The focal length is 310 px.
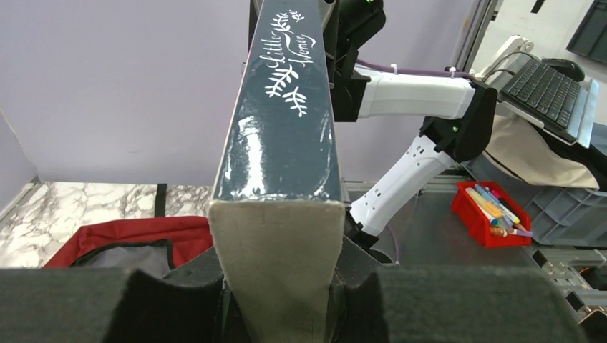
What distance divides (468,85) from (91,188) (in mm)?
877

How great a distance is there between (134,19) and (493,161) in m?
0.878

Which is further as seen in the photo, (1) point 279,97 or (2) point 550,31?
(2) point 550,31

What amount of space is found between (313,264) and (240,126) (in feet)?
0.111

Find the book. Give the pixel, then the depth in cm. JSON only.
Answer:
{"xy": [283, 142], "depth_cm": 6.6}

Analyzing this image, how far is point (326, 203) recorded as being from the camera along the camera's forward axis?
5.5 cm

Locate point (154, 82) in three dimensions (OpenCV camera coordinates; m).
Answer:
(-0.349, -0.212, 0.705)

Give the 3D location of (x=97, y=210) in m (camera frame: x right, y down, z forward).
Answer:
(-0.500, 0.085, 0.735)

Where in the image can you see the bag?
(135, 239)

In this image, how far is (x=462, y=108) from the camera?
0.443 metres

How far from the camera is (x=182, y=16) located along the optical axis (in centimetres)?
63.1

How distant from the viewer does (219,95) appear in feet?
2.375

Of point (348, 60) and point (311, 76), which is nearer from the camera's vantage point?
point (311, 76)

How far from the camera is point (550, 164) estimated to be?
2.309ft

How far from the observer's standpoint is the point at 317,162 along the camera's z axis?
0.062 metres

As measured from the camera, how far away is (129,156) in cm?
81.4

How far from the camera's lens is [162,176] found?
861 mm

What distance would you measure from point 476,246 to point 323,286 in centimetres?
82.0

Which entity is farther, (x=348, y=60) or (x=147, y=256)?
(x=348, y=60)
